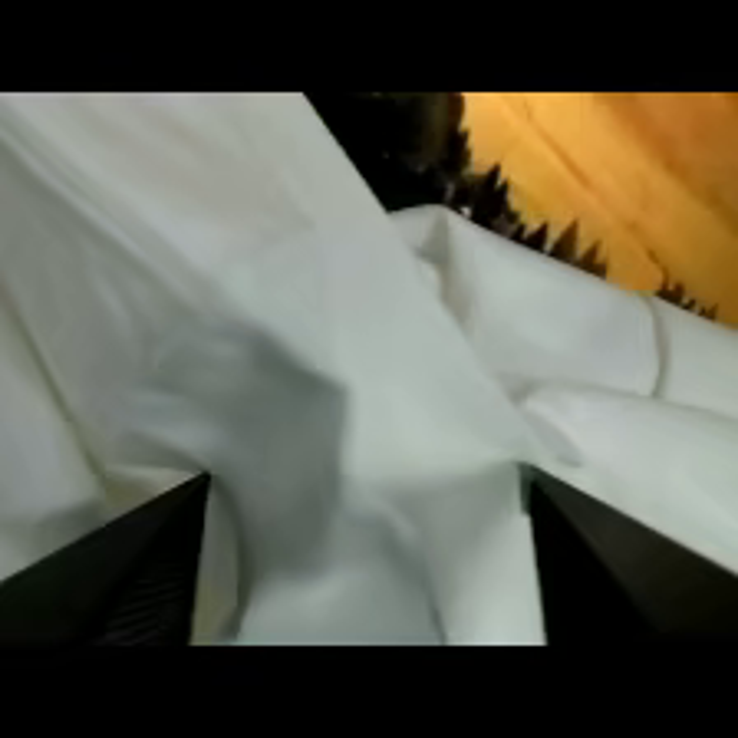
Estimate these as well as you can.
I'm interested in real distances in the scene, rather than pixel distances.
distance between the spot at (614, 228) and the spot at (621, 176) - 0.013 m.
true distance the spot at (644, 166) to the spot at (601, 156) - 0.012 m.
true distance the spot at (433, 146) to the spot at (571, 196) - 0.038 m.
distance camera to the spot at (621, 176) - 0.194 m.
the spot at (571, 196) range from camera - 0.193 m.
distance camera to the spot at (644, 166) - 0.194 m.
